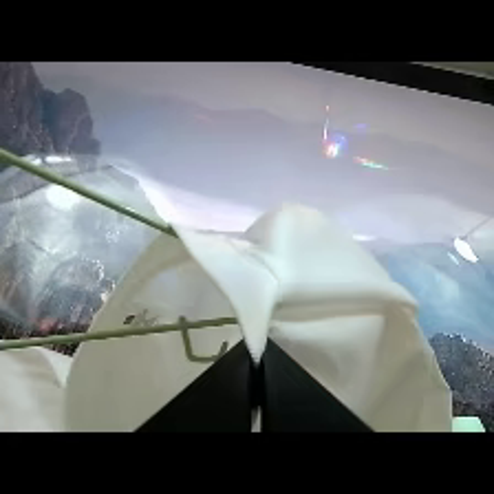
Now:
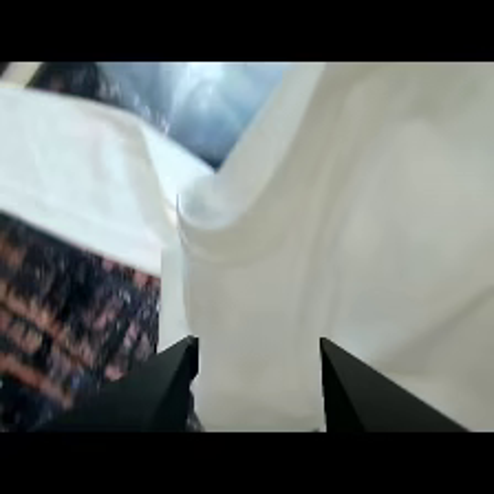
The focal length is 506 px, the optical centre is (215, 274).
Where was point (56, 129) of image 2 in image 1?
out of view
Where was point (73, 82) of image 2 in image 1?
out of view
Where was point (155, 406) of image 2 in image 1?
on the gripper
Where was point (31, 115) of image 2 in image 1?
out of view
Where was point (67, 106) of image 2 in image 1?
out of view
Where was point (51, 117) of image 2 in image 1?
out of view
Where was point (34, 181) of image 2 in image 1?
out of view
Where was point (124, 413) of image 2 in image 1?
on the gripper
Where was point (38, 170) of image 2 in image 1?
out of view
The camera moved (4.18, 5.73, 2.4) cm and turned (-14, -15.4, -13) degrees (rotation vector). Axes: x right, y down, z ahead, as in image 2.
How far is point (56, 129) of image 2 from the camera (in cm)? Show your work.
Same point in image 1: out of view, so can't triangulate
Depth by eye: about 51.5 cm
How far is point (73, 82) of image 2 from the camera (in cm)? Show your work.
Same point in image 1: out of view, so can't triangulate
Depth by eye: about 54.6 cm
